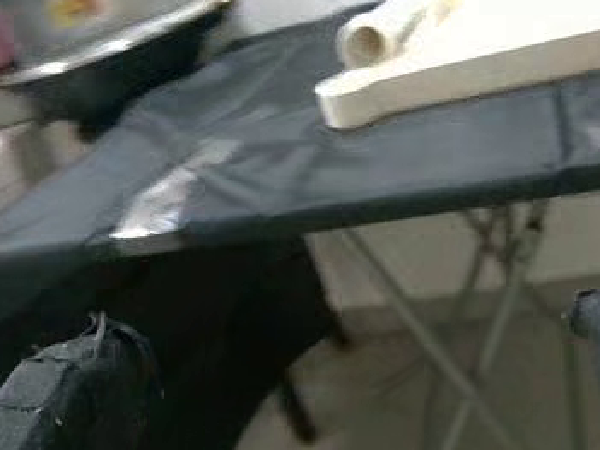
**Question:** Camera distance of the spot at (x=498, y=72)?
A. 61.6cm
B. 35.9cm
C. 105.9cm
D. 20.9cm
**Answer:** A. 61.6cm

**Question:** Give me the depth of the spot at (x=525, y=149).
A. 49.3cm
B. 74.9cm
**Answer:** A. 49.3cm

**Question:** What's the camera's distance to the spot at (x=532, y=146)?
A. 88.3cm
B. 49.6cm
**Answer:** B. 49.6cm

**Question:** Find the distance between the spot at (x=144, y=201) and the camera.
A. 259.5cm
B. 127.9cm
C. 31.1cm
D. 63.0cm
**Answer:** D. 63.0cm

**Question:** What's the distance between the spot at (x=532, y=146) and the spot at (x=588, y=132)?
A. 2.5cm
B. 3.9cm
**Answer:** B. 3.9cm

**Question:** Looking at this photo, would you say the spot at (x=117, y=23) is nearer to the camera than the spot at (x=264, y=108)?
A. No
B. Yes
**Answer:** A. No

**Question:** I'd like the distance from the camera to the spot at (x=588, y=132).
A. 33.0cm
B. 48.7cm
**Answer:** B. 48.7cm

